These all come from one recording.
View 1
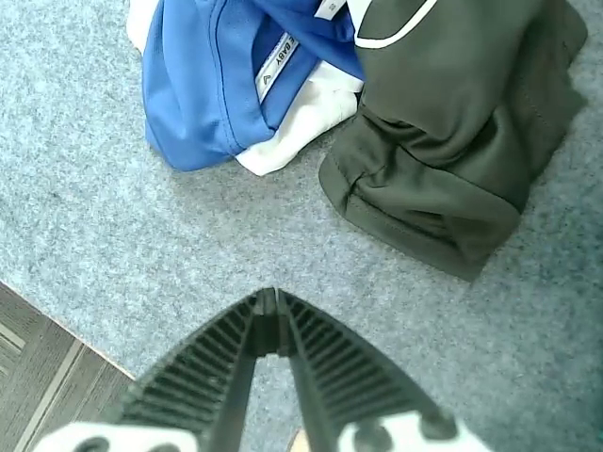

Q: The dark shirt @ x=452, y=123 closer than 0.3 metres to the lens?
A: Yes
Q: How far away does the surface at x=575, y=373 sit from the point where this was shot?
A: Around 0.237 metres
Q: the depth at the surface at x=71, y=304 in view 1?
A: Around 0.295 metres
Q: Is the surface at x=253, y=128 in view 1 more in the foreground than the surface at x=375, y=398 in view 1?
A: No
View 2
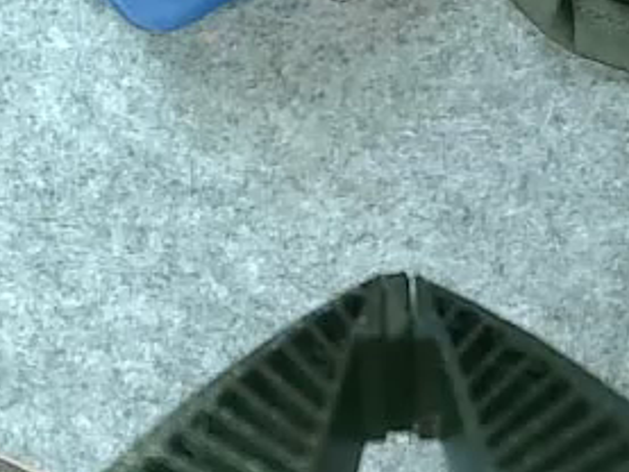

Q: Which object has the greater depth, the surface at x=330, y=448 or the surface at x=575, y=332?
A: The surface at x=575, y=332
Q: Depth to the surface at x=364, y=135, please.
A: Around 0.266 metres
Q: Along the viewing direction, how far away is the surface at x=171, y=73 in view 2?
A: Around 0.285 metres
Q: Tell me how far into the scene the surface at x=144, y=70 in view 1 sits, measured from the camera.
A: Around 0.243 metres
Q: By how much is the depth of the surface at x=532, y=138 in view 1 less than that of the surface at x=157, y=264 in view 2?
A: 0.076 metres
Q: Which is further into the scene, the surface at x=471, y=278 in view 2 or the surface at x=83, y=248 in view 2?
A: The surface at x=83, y=248 in view 2
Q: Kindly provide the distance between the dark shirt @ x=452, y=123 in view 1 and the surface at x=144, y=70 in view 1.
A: Around 0.171 metres
